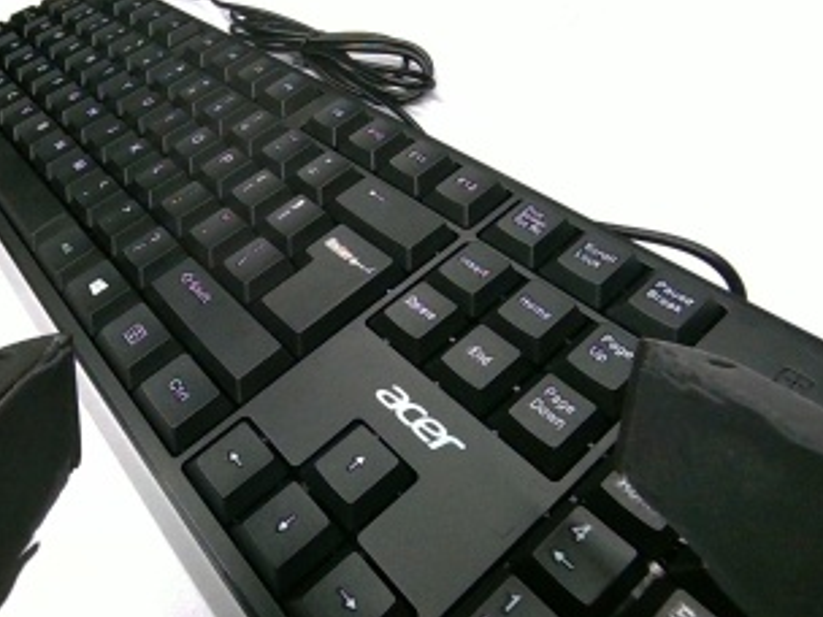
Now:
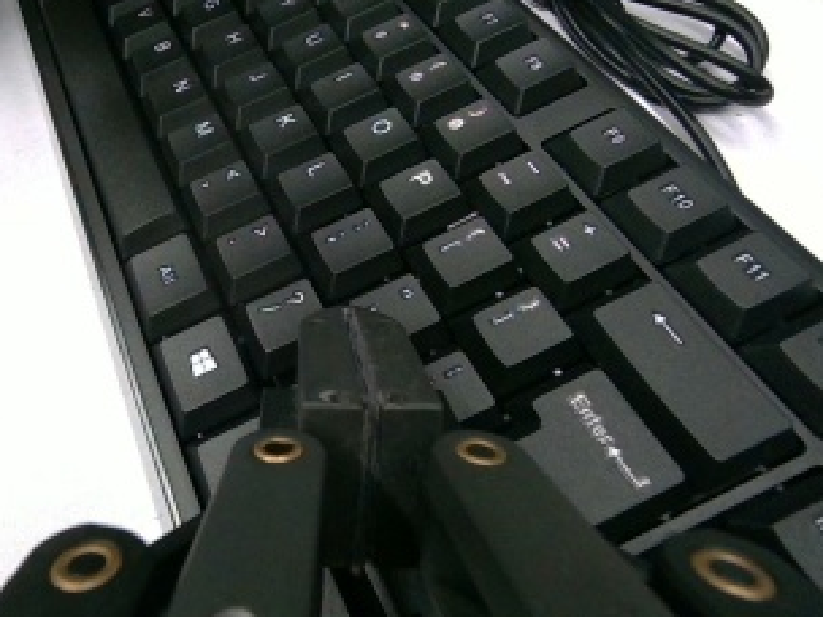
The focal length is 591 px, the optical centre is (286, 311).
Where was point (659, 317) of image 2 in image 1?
[372, 192]
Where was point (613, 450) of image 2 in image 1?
[353, 260]
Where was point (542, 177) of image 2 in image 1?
[298, 141]
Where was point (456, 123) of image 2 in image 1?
[245, 127]
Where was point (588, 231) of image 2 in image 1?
[328, 161]
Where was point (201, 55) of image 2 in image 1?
[71, 126]
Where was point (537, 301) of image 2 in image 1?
[302, 201]
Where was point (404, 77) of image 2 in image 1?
[209, 109]
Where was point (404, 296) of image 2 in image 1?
[223, 219]
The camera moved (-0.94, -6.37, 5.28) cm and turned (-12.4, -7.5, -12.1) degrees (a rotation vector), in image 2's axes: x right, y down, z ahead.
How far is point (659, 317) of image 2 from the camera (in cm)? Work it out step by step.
In image 1: (372, 192)
Lens distortion: small
Without the rotation = (372, 192) rotated by (12.4, 7.5, 12.1) degrees = (502, 77)
Shift in y = 77 - 317 = -240 px
Pixels from centre = 77 - 311 = -234 px
Depth = (focal length × move down - pixels from centre × move ahead) / shift = (591 × (-6.37) - (-234) × 5.28) / (-240) = (-3764.67 - (-1235.52)) / (-240) = -2529.15 / (-240) = 10.5 cm
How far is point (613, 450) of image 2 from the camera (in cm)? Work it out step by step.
In image 1: (353, 260)
Lens distortion: small
Without the rotation = (353, 260) rotated by (12.4, 7.5, 12.1) degrees = (461, 149)
Shift in y = 149 - 450 = -301 px
Pixels from centre = 149 - 311 = -162 px
Depth = (focal length × move down - pixels from centre × move ahead) / shift = (591 × (-6.37) - (-162) × 5.28) / (-301) = (-3764.67 - (-855.36)) / (-301) = -2909.31 / (-301) = 9.7 cm
